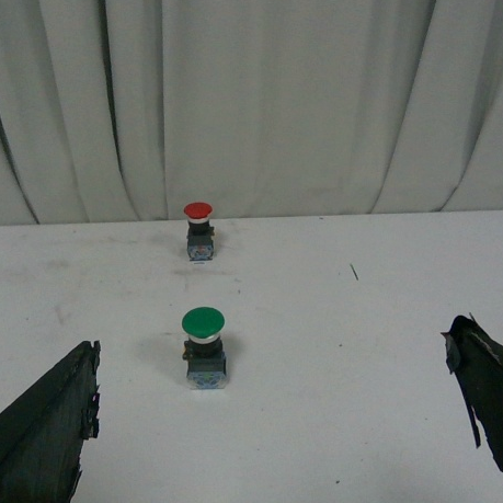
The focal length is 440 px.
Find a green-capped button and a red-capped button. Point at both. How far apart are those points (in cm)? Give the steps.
Green-capped button: at (203, 322), depth ~ 38.6 cm
Red-capped button: at (197, 212), depth ~ 57.9 cm
Gap in the image plane ~ 11.3 cm
Depth gap = 57.9 - 38.6 = 19.3 cm
Distance = sqrt(gap in the image plane**2 + depth gap**2) = sqrt(11.3**2 + 19.3**2) = 22.4 cm
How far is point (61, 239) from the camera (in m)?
0.673
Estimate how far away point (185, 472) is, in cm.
34.9
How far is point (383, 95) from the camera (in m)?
0.596
